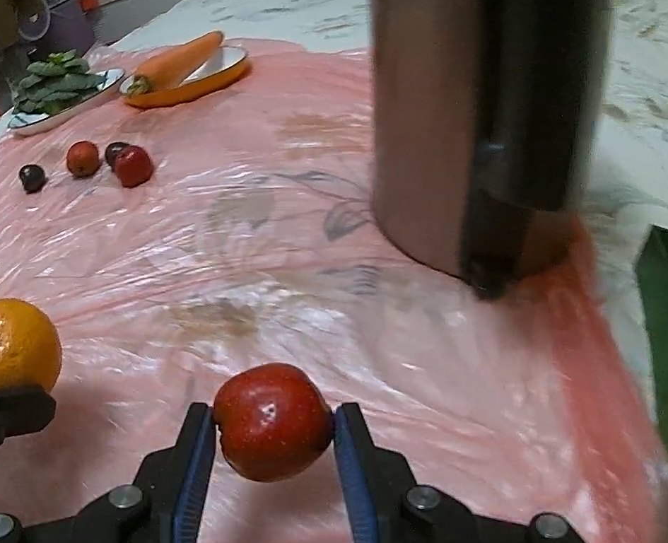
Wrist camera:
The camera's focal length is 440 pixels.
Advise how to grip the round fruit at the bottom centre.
Gently, from both sides, without squeezing hard.
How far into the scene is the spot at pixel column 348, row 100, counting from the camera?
I'd say 381 millimetres.
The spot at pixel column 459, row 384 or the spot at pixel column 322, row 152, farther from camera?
The spot at pixel column 322, row 152 is further away.
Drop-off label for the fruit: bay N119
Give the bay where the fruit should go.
Bay N119
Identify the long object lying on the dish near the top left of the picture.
It is an orange carrot.
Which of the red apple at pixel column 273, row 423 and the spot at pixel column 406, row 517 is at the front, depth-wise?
The nearer one is the spot at pixel column 406, row 517.
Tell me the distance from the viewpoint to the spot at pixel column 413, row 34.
The camera is 176 millimetres from the spot at pixel column 413, row 34.
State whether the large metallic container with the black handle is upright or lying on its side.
Upright.
